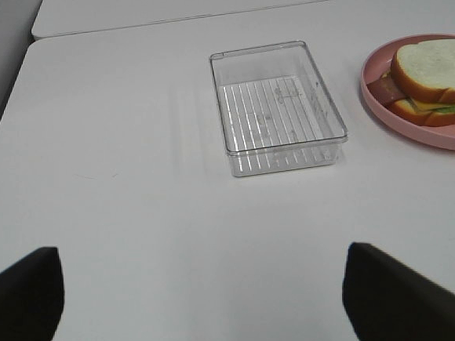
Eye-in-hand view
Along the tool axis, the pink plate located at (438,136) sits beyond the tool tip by 306mm.
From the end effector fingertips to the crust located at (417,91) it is 434mm.
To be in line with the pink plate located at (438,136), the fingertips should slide 261mm to the right.
